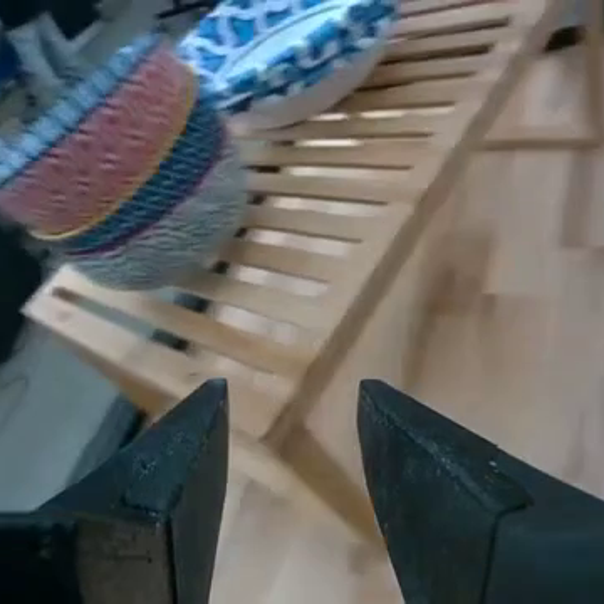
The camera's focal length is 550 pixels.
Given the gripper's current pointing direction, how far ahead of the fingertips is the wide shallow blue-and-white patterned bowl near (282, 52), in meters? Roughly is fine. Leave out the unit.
0.25
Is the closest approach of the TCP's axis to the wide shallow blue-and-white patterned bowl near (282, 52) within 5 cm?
No.
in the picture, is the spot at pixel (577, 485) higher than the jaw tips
No.
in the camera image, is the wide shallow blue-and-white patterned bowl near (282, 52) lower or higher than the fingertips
Higher.
